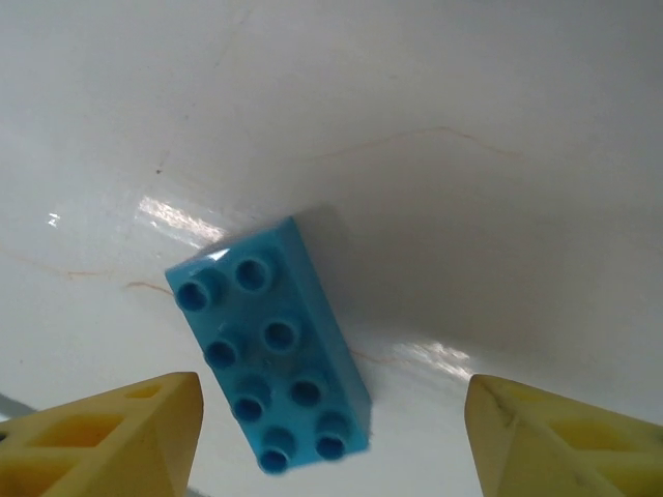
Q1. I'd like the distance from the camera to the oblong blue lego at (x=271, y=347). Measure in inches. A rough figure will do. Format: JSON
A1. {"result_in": 4}

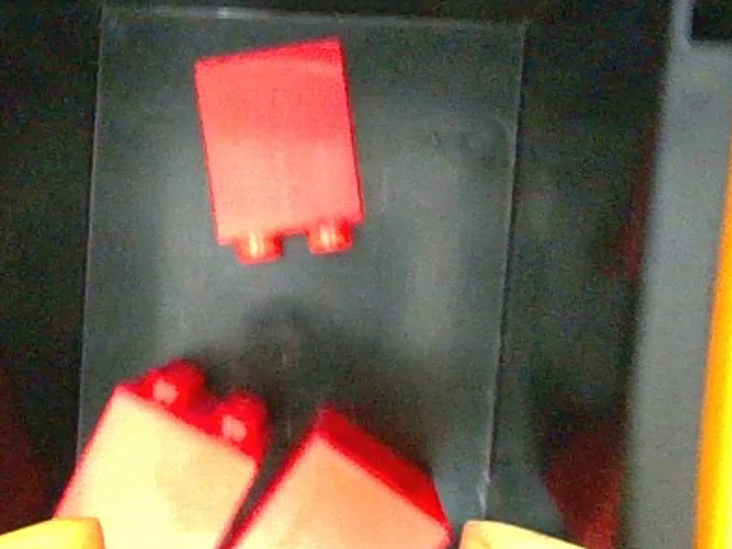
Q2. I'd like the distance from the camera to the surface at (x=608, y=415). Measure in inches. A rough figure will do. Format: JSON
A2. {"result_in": 4}

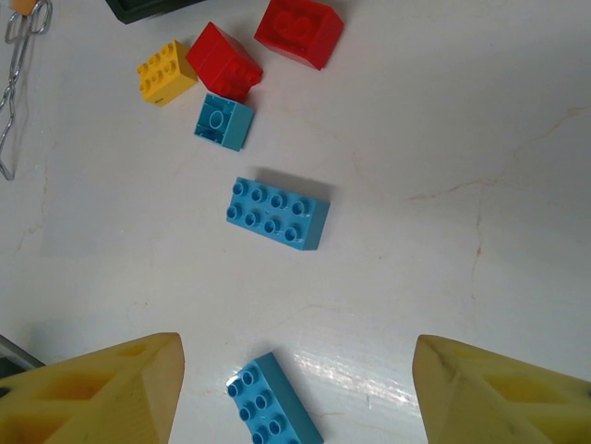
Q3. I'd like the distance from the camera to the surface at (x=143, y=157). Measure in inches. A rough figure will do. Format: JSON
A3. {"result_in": 13}

